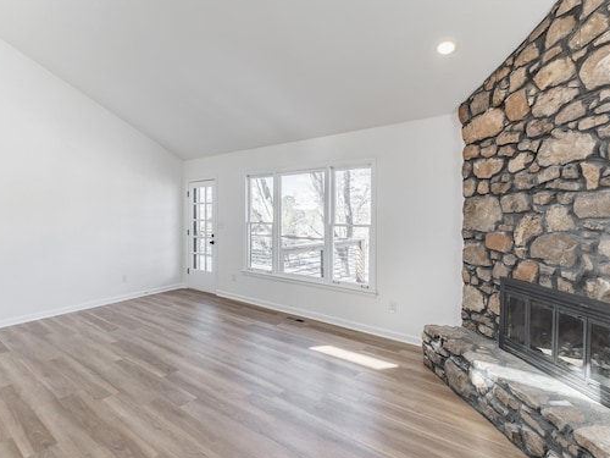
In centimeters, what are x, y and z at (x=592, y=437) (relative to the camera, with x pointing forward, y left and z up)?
(185, -143, -105)

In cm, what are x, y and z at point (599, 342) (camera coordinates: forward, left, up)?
(234, -184, -72)

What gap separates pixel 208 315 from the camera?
484 centimetres

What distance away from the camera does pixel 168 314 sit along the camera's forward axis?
15.8 ft

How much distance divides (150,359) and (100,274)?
8.57 feet

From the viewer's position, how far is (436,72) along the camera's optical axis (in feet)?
10.7

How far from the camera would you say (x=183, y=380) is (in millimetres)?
2946

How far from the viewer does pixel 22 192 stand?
14.4 feet

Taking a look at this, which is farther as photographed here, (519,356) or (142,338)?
(142,338)

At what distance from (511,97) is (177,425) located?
12.0ft

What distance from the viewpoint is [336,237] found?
182 inches

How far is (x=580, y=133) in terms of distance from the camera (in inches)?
97.3

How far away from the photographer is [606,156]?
2307 millimetres

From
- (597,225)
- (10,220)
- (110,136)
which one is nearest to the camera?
(597,225)

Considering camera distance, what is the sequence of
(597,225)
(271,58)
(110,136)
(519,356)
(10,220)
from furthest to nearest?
(110,136)
(10,220)
(271,58)
(519,356)
(597,225)

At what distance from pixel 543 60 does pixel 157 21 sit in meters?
3.35

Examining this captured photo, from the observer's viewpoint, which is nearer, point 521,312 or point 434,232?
point 521,312

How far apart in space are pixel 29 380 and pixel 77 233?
266 cm

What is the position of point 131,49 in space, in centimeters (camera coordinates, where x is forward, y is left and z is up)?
(381, 200, 205)

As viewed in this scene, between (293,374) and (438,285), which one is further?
(438,285)

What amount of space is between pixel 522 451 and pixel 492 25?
2.97 m

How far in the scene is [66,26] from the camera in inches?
145

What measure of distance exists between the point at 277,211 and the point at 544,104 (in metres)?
3.40
